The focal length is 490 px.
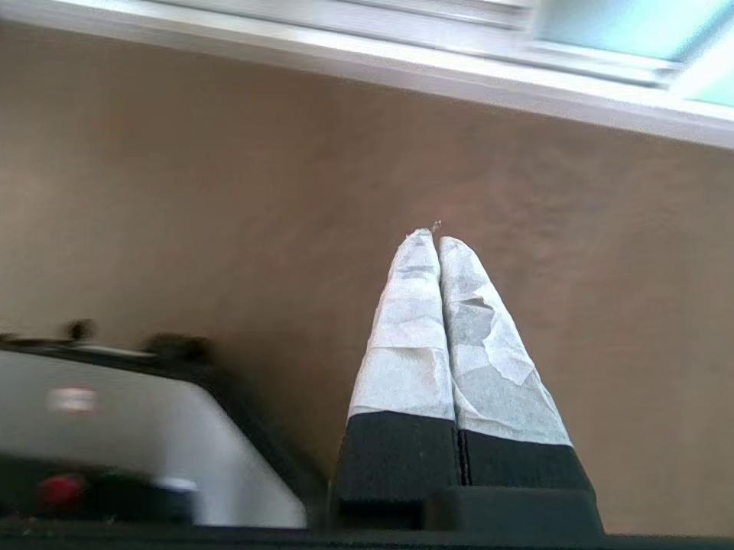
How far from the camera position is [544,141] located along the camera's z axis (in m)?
0.683

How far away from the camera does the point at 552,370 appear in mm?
682

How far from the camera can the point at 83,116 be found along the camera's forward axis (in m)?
0.761

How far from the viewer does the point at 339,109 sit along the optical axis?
0.718 meters

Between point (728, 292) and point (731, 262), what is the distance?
43mm

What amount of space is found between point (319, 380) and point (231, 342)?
141mm

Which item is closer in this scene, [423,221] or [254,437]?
[254,437]

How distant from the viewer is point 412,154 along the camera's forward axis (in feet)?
2.312

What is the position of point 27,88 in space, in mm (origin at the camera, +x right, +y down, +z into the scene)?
(-520, -287, 772)

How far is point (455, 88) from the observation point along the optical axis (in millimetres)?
677

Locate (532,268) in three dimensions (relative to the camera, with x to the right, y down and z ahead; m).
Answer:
(0.234, -0.009, 0.684)

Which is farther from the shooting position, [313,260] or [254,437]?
[313,260]

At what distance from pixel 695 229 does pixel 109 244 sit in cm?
84.6

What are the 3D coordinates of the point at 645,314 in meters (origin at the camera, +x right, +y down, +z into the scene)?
(0.390, 0.055, 0.669)

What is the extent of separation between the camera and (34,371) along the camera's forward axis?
19.22 inches

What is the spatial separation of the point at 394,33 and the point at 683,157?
1.419 ft

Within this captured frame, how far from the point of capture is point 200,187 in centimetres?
73.8

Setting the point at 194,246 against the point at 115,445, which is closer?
the point at 115,445

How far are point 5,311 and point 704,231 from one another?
1028mm

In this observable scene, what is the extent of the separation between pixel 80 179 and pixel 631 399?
86.8 cm

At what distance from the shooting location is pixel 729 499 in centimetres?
66.4
